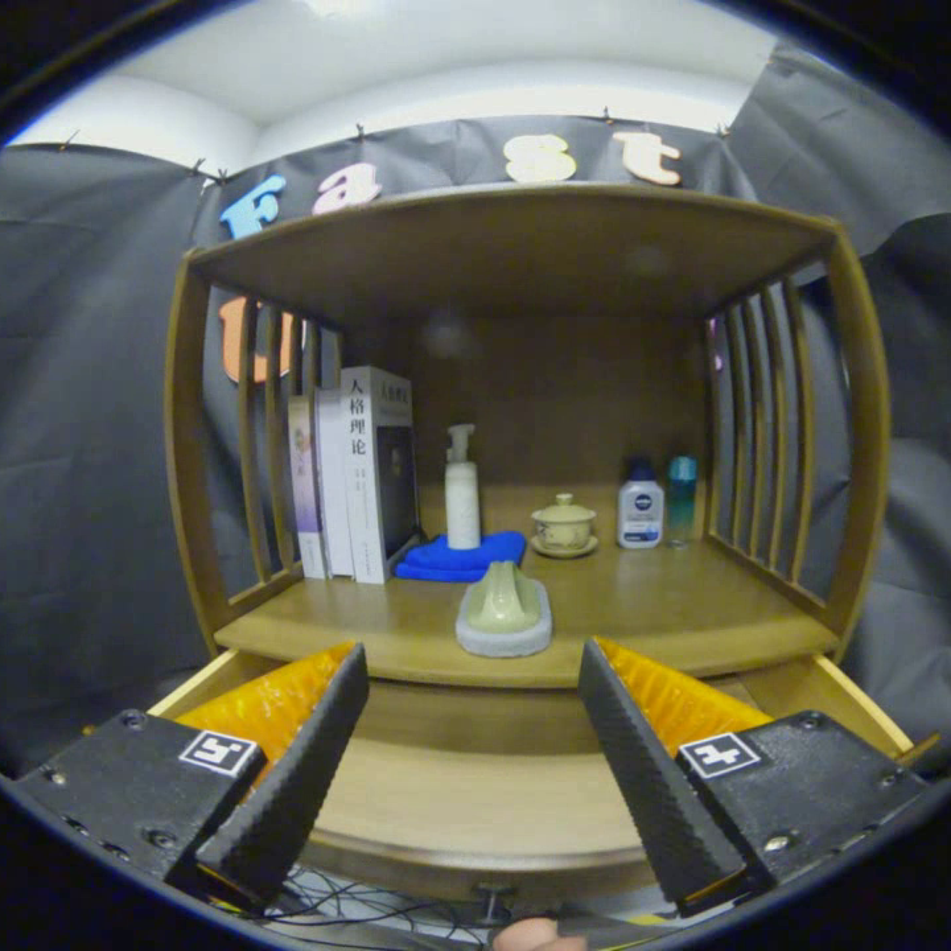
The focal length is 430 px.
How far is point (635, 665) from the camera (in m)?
0.122
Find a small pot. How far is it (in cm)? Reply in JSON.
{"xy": [562, 519], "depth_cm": 51.5}
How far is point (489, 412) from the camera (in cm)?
59.1
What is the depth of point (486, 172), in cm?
85.0
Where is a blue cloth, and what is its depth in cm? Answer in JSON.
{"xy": [433, 563], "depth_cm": 47.5}
